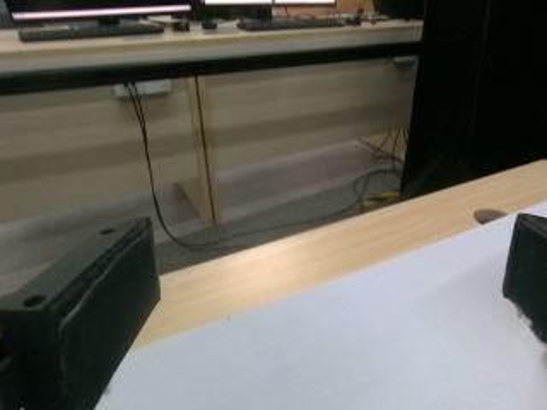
distance camera the point at [428, 253]
~35.8 centimetres.
Depth-wise, which is further back, the point at [93, 139] or the point at [224, 366]?
The point at [93, 139].
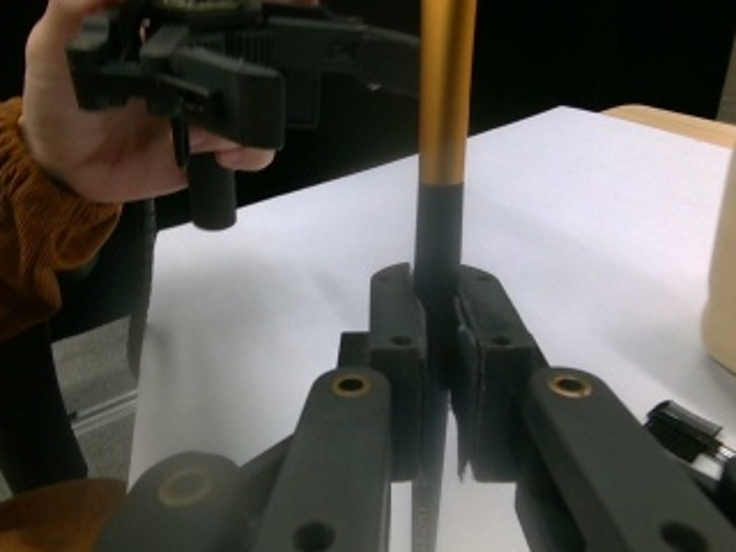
distance camera the point at [458, 348]
~8.6 centimetres.
Depth-wise, which is further back, the point at [44, 189] or the point at [217, 242]?
The point at [217, 242].
